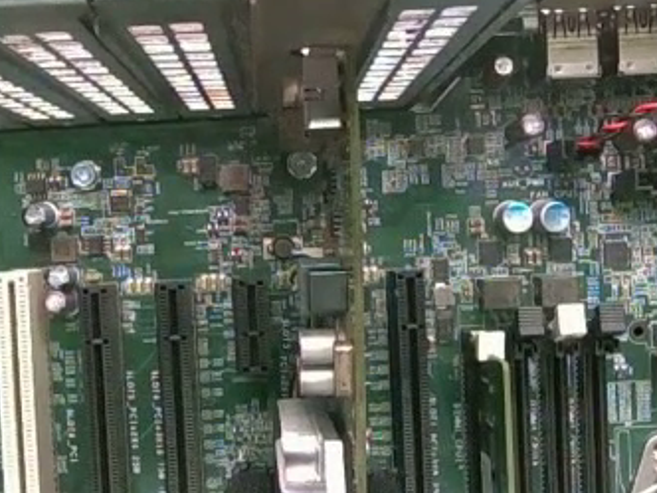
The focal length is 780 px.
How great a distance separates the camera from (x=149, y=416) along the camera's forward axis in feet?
0.691

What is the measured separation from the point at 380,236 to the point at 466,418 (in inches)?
2.15

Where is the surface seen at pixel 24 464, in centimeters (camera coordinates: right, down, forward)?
(-7.9, 5.7, 19.8)

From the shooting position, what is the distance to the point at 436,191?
0.214m

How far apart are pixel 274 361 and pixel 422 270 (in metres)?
0.047

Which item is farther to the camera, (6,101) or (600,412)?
(600,412)

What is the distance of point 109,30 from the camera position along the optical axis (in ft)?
0.382

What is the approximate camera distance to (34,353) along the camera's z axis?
199 millimetres

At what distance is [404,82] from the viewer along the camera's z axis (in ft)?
0.580

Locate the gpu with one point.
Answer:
[317, 412]

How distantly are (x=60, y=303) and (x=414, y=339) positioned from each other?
94mm

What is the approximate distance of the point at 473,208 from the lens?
8.45 inches

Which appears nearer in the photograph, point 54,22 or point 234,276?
point 54,22

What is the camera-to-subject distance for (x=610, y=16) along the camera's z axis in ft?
0.650

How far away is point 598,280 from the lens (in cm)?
21.7

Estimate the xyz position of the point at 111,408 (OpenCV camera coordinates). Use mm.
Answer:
(-59, 44, 209)

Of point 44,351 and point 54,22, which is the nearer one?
point 54,22

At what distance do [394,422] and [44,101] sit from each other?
122 millimetres
